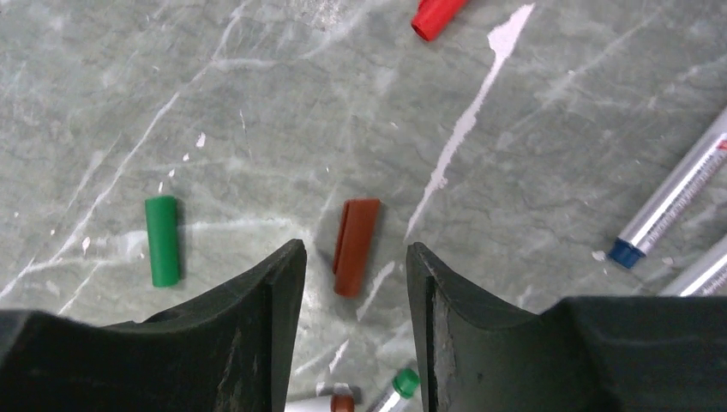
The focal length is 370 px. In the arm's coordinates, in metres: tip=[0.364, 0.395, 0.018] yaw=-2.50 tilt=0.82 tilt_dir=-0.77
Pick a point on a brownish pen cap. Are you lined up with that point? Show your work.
Brownish pen cap: at (356, 246)
Spot straight below the gripper: (357, 249)
Gap right in the picture ≈ 0.000 m
Gap up in the picture ≈ 0.001 m
Picture right, in the arm's axes = (cos(yaw), sin(yaw)) = (cos(-2.50), sin(-2.50)) = (-0.801, -0.598)
Picture up, in the arm's axes = (-sin(yaw), cos(yaw)) = (0.598, -0.801)
Move = gap right × picture right + gap up × picture up = 0.000 × (-0.801, -0.598) + 0.001 × (0.598, -0.801) = (0.001, -0.001) m
Goal = tip + move = (0.364, 0.395) + (0.001, -0.001) = (0.365, 0.394) m
Distance to move = √(0.001² + (-0.001)²) = 0.001 m
Lined up (within 0.02 m)? 0.001 < 0.02, so yes
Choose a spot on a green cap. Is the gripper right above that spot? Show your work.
Green cap: at (162, 240)
Spot straight below the gripper: (357, 249)
Gap right in the picture ≈ -0.089 m
Gap up in the picture ≈ 0.001 m
Picture right, in the arm's axes = (cos(yaw), sin(yaw)) = (cos(-2.50), sin(-2.50)) = (-0.801, -0.598)
Picture up, in the arm's axes = (-sin(yaw), cos(yaw)) = (0.598, -0.801)
Move = gap right × picture right + gap up × picture up = -0.089 × (-0.801, -0.598) + 0.001 × (0.598, -0.801) = (0.072, 0.052) m
Goal = tip + move = (0.364, 0.395) + (0.072, 0.052) = (0.436, 0.447) m
Distance to move = √(0.072² + 0.052²) = 0.089 m
Lined up (within 0.02 m)? 0.089 ≥ 0.02, so no
